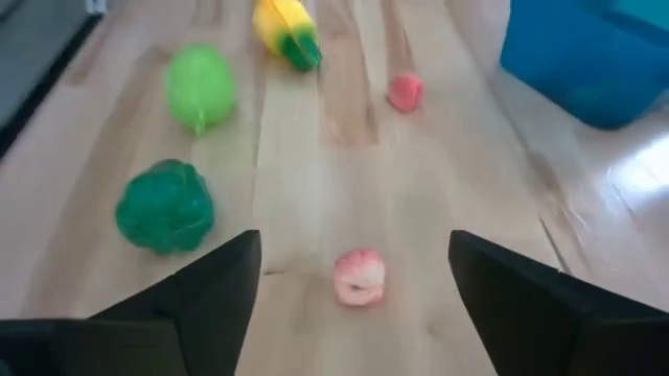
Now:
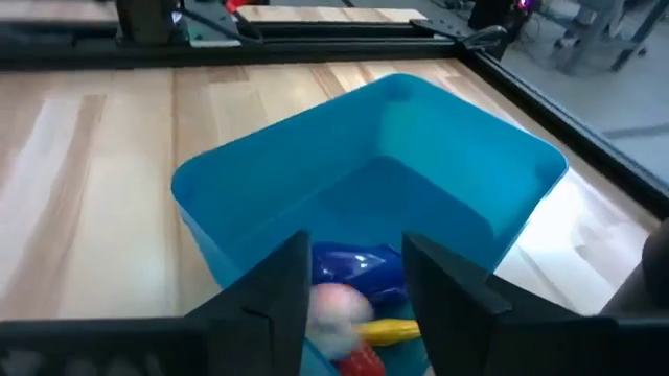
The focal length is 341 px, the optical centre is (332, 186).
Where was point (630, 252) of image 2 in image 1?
out of view
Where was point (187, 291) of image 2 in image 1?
[488, 72]
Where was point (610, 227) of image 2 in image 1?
out of view
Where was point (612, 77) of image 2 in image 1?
out of view
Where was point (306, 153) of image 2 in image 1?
out of view
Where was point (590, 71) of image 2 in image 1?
out of view
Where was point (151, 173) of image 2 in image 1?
[438, 16]
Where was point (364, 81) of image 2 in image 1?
out of view
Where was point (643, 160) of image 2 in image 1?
out of view
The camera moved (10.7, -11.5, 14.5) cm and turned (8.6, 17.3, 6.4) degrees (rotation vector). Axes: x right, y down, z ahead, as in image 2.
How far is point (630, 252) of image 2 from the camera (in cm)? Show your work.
Same point in image 1: out of view, so can't triangulate
Estimated depth ≈ 23.7 cm
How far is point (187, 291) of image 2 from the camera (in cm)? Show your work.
Same point in image 1: (488, 72)
Lens distortion: small
Without the rotation = (488, 72) rotated by (-8.6, -17.3, -6.4) degrees = (363, 124)
Parallax in x = 363 - 187 = 176 px
Pixels from centre = 363 - 332 = 31 px
Depth = (focal length · move right - pixels from centre · move ahead) / parallax = (341 · 10.7 - 31 · 14.5) / 176 = (3648.7 - 449.5) / 176 = 3199.2 / 176 = 18.2 cm
